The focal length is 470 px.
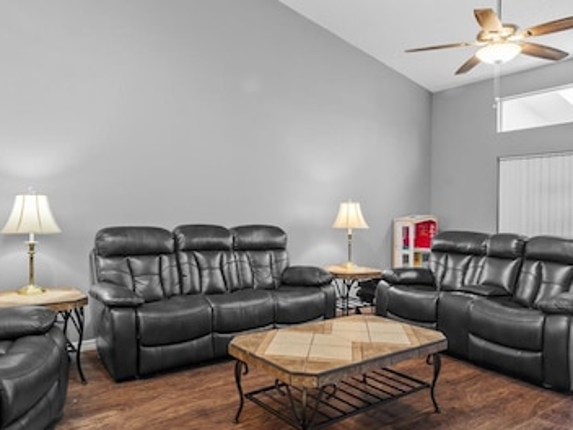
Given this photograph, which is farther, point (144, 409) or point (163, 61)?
point (163, 61)

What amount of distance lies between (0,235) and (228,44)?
2.82 meters

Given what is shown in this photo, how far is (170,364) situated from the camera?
11.2ft

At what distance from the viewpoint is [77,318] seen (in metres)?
3.73

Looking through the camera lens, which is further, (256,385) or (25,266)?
(25,266)

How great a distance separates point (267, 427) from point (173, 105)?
3.14 m

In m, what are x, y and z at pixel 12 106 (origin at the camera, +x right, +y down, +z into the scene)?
(-2.20, -0.86, 3.73)

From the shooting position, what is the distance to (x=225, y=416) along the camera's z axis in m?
2.75

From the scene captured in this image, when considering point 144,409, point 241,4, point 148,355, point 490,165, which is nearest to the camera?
point 144,409

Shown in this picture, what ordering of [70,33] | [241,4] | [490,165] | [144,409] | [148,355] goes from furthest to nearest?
[490,165] → [241,4] → [70,33] → [148,355] → [144,409]

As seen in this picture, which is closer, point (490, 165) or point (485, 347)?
point (485, 347)

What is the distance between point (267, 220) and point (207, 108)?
136cm

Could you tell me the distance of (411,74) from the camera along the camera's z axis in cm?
628

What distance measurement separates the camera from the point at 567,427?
8.66 feet

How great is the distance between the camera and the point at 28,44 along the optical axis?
3809 mm

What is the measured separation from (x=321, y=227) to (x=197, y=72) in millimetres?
2240

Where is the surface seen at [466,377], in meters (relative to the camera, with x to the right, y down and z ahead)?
(1.32, 1.20, 3.44)

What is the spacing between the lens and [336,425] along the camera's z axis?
2.65 meters

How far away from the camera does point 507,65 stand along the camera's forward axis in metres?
5.57

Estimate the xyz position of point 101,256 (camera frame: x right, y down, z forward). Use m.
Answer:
(-1.53, 0.34, 3.81)

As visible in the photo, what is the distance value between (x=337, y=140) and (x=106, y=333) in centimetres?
355

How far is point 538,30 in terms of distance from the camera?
2.78 metres

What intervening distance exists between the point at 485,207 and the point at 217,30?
3.95 meters
